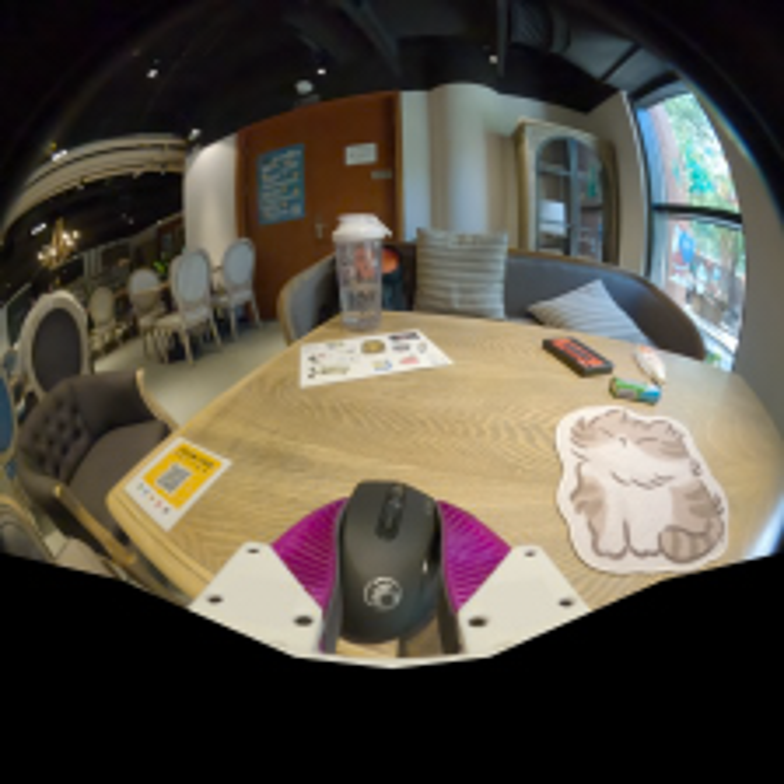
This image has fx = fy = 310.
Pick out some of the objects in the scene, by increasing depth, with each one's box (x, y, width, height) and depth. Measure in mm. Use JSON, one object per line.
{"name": "yellow QR code card", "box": [126, 438, 105, 90], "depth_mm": 235}
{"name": "green small packet", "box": [609, 378, 53, 28], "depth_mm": 337}
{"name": "black and red box", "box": [542, 336, 70, 38], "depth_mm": 444}
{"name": "white sticker sheet", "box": [301, 329, 151, 59], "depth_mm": 472}
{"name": "clear plastic cup", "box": [332, 214, 60, 118], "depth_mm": 478}
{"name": "striped pillow", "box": [528, 280, 123, 63], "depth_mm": 1110}
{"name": "striped pillow", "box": [413, 228, 95, 90], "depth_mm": 1296}
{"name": "glass door cabinet", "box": [514, 119, 102, 147], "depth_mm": 1624}
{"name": "white dining chair", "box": [154, 248, 66, 116], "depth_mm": 2039}
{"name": "white dining chair", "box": [126, 266, 42, 91], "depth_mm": 2237}
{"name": "white dining chair", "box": [214, 238, 45, 102], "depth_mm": 2609}

